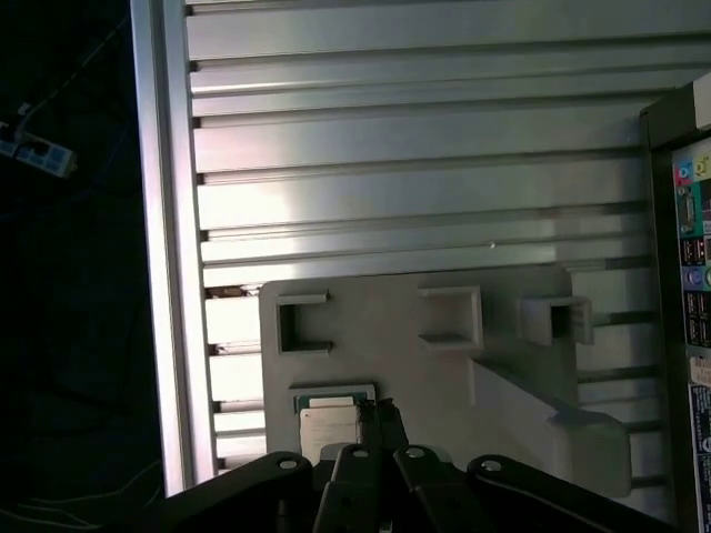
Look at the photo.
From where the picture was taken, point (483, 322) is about 31cm away.
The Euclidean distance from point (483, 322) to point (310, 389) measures 13cm.
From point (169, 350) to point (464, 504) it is 26cm.
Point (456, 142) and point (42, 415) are 127cm apart.
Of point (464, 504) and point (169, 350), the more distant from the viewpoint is point (169, 350).
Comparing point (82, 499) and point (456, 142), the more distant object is point (82, 499).
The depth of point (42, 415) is 112cm.
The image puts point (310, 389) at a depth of 29cm.
